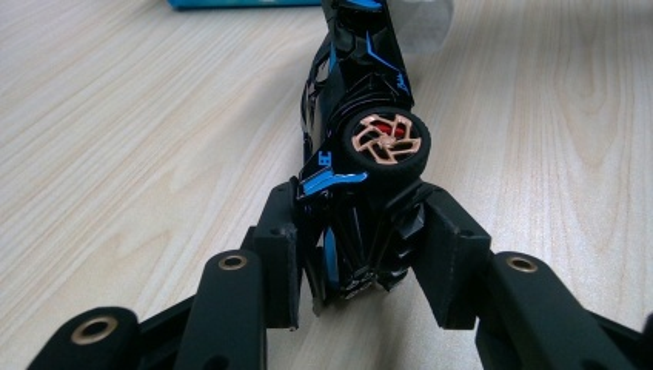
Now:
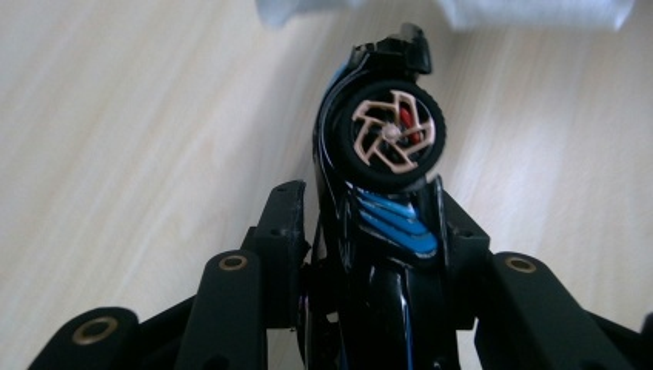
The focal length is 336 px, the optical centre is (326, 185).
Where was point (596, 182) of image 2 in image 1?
[540, 203]
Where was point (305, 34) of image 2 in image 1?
[273, 96]
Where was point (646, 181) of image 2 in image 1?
[588, 201]
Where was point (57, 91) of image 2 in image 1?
[50, 136]
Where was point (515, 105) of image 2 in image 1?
[454, 142]
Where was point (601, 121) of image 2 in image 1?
[535, 153]
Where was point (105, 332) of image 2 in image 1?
on the gripper
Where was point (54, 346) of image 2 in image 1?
on the gripper
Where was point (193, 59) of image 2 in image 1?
[174, 113]
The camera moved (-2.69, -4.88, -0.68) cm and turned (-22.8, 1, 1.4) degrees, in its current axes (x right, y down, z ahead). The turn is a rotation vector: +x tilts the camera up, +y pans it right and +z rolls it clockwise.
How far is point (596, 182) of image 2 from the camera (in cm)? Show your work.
Same point in image 1: (540, 203)
Lens distortion: small
Without the rotation = (540, 203) rotated by (22.8, -1, -1.4) degrees = (544, 59)
Disparity in y = 59 - 182 = -123 px
Pixels from centre = 59 - 185 = -126 px
Depth = (focal length × move down - pixels from centre × move ahead) / disparity = (336 × (-4.88) - (-126) × (-0.68)) / (-123) = (-1639.68 - 85.68) / (-123) = -1725.36 / (-123) = 14.0 cm
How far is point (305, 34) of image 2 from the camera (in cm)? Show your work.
Same point in image 1: (273, 96)
Lens distortion: small
Without the rotation = (273, 96) rotated by (22.8, -1, -1.4) degrees = (250, -73)
Disparity in y = -73 - 34 = -107 px
Pixels from centre = -73 - 185 = -258 px
Depth = (focal length × move down - pixels from centre × move ahead) / disparity = (336 × (-4.88) - (-258) × (-0.68)) / (-107) = (-1639.68 - 175.44) / (-107) = -1815.12 / (-107) = 17.0 cm
